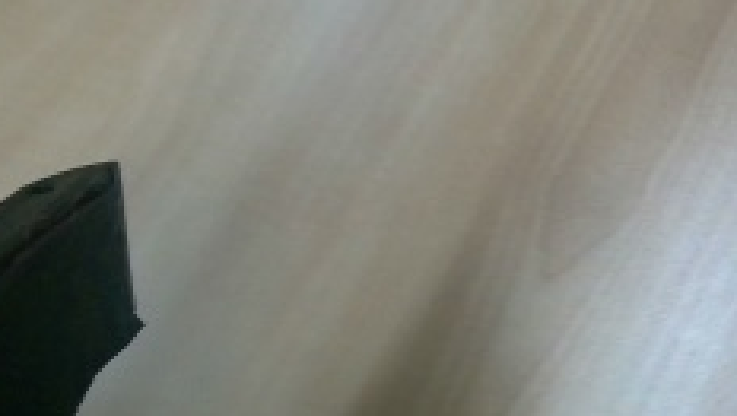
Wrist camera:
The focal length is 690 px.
How far off is the spot at (x=716, y=87) from whoever took this picture? -> 19.5 cm.
How far off is the spot at (x=389, y=261) from whoever took this picture? -> 18.8 cm.
How far off is the spot at (x=287, y=52) from whoever took this picture? -> 20.4 cm.
How far off is the spot at (x=223, y=236) from whoever took this picture? -> 19.2 cm.
How far off is the spot at (x=147, y=204) from whoever took this picture? -> 19.6 cm.
How far off is the spot at (x=573, y=23) from whoever took this picture? -> 20.2 cm.
How far away does the spot at (x=55, y=208) sit from the point where this was shot? -> 8.1 cm.
